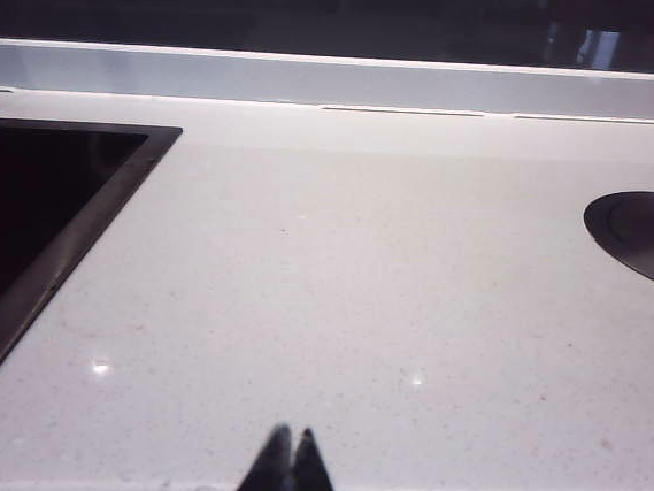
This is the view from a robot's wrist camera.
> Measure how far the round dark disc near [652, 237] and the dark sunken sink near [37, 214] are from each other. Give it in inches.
16.9
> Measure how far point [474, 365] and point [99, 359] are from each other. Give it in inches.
6.9
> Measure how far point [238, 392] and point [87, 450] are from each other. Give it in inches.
2.4
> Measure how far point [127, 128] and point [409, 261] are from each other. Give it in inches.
13.0
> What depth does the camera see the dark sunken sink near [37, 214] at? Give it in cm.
36.2
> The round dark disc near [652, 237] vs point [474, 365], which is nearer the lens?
point [474, 365]
